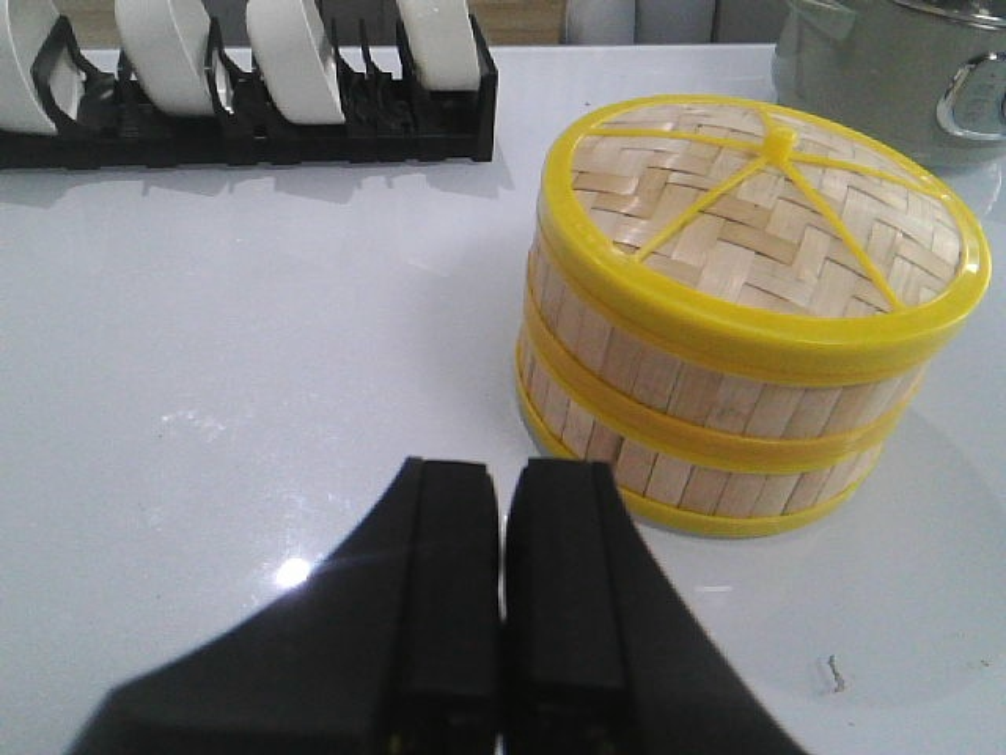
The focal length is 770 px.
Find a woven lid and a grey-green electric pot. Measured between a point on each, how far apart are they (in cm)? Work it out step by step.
Woven lid: pixel (752, 235), depth ≈ 35.7 cm
Grey-green electric pot: pixel (909, 71), depth ≈ 63.6 cm
Gap across the image ≈ 27.7 cm
Depth gap = 63.6 - 35.7 = 27.9 cm
Straight-line distance = sqrt(gap across the image^2 + depth gap^2) = sqrt(27.7^2 + 27.9^2) = 39.3 cm
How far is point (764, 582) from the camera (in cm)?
39.0
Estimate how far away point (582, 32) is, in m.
0.900
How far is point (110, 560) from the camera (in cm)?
37.0
